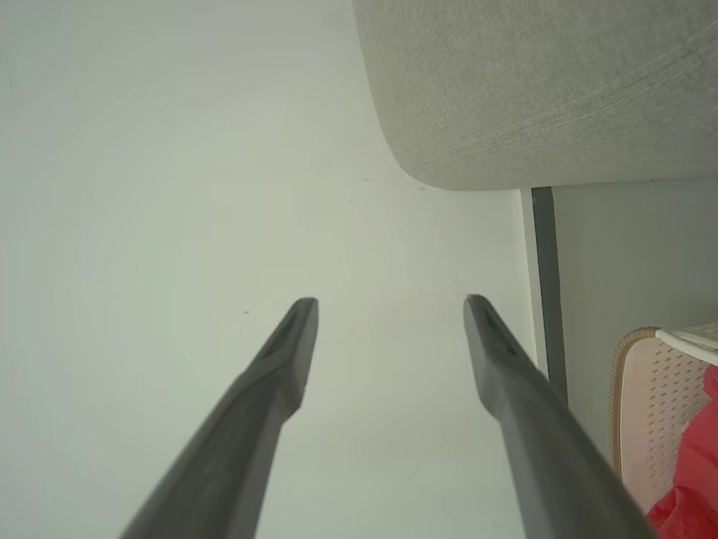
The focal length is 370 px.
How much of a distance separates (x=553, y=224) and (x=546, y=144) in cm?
51.7

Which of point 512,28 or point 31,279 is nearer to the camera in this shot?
point 512,28

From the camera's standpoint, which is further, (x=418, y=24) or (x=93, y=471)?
(x=93, y=471)

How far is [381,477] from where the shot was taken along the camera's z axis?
728 millimetres

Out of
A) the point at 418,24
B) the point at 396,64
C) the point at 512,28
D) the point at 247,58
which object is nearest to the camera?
the point at 512,28

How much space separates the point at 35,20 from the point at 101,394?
0.583 meters

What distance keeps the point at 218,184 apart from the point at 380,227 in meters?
0.271

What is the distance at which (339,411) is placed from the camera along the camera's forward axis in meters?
0.701

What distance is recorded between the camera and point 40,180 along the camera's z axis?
616mm

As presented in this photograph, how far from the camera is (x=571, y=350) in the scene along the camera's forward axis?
655mm

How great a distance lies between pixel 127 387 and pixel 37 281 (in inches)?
8.59

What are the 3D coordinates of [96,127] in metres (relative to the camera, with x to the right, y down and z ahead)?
(-0.393, -0.213, 0.611)

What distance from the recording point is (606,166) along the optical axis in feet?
0.674

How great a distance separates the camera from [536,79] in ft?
0.596

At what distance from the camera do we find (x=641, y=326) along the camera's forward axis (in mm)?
486

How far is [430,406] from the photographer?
0.718 meters

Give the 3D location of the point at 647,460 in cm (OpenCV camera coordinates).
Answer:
(38.1, 25.2, 41.9)

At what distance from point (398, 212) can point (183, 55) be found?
1.327ft

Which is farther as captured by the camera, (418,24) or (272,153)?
(272,153)

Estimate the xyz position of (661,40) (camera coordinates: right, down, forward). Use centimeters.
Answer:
(10.8, -8.3, 12.1)

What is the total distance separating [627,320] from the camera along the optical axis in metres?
0.510

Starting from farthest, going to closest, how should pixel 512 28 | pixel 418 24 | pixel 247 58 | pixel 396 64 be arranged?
pixel 247 58, pixel 396 64, pixel 418 24, pixel 512 28

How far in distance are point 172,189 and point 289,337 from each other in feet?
1.998
